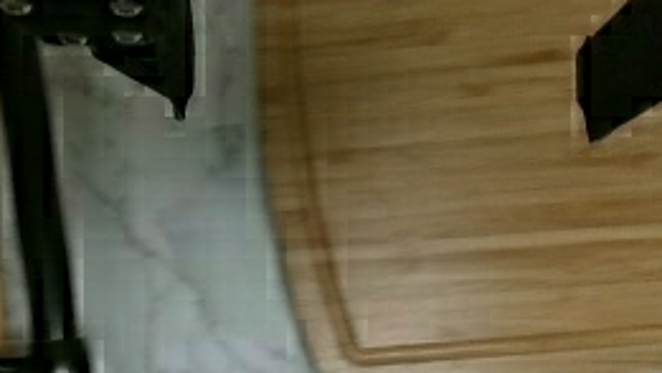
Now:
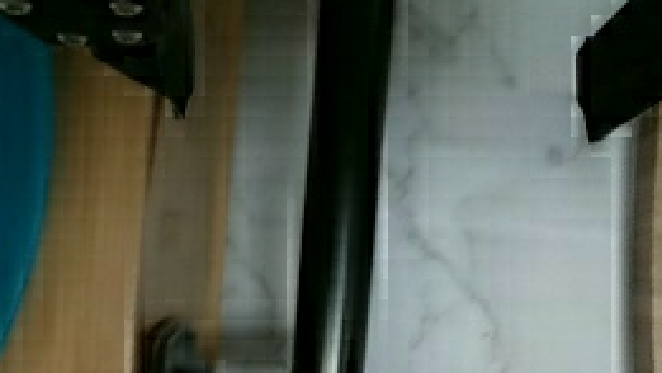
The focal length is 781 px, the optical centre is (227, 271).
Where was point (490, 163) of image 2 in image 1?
[174, 185]
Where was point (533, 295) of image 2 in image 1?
[220, 268]
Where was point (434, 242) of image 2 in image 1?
[148, 245]
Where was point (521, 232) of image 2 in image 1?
[203, 227]
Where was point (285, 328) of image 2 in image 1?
hidden
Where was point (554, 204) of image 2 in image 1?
[220, 204]
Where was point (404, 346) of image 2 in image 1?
[142, 322]
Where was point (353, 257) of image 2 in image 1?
[54, 256]
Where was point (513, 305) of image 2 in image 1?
[209, 278]
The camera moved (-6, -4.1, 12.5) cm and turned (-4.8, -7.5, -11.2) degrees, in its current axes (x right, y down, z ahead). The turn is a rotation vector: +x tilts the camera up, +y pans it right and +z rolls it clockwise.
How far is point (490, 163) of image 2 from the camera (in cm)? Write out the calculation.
Match in image 1: (174, 185)
Lens distortion: small
Without the rotation = (174, 185) rotated by (4.8, 7.5, 11.2) degrees = (300, 119)
Shift in x = 300 - 490 = -190 px
Pixels from centre = 300 - 227 = 73 px
Depth = (focal length * move right - pixels from centre * move ahead) / shift = (781 * (-6) - 73 * 12.5) / (-190) = (-4686 - 912.5) / (-190) = -5598.5 / (-190) = 29.5 cm
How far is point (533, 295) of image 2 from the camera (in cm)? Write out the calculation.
Match in image 1: (220, 268)
Lens distortion: small
Without the rotation = (220, 268) rotated by (4.8, 7.5, 11.2) degrees = (329, 211)
Shift in x = 329 - 533 = -204 px
Pixels from centre = 329 - 227 = 102 px
Depth = (focal length * move right - pixels from centre * move ahead) / shift = (781 * (-6) - 102 * 12.5) / (-204) = (-4686 - 1275) / (-204) = -5961 / (-204) = 29.2 cm
